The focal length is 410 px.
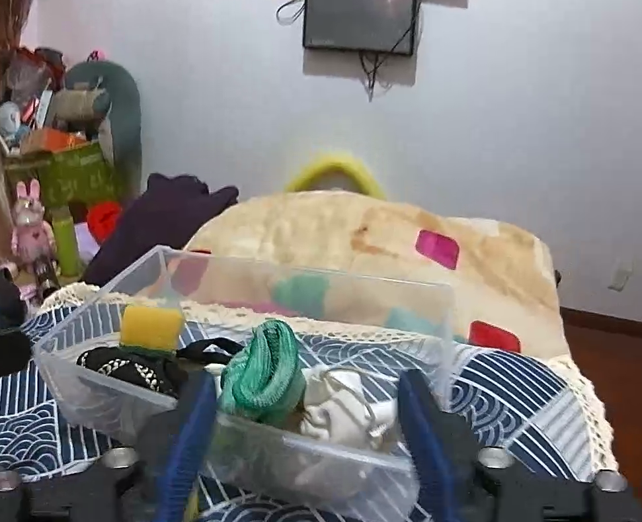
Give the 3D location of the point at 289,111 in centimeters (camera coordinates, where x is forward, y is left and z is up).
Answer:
(150.1, 11.5, 57.5)

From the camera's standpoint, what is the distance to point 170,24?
1.42 metres

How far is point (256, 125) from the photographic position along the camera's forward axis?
1553mm

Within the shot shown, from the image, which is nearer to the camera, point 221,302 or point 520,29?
point 221,302

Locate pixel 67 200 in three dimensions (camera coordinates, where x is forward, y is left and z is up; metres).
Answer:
(1.355, 0.974, 0.245)

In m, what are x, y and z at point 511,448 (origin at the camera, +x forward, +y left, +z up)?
(0.215, -0.120, -0.114)

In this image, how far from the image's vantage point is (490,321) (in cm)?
59.0

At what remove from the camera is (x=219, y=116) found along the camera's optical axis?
1566mm

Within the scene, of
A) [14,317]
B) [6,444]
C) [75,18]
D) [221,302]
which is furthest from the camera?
[75,18]

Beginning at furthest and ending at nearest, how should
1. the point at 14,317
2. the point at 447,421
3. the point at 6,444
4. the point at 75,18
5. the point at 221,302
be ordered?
the point at 75,18 > the point at 14,317 > the point at 221,302 > the point at 6,444 > the point at 447,421

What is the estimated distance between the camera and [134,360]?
0.21m

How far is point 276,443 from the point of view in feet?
0.57

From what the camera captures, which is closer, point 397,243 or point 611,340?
point 397,243

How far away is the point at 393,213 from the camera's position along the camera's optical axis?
813 millimetres

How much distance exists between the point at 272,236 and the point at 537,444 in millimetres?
606

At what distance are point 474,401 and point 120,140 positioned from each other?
168.5cm

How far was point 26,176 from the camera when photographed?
1.32 meters

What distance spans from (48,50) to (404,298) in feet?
6.54

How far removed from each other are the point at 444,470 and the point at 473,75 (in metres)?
1.49

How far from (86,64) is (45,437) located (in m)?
1.84

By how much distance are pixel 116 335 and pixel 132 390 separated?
113mm

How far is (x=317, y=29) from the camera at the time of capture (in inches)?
50.15

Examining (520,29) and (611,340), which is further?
(611,340)
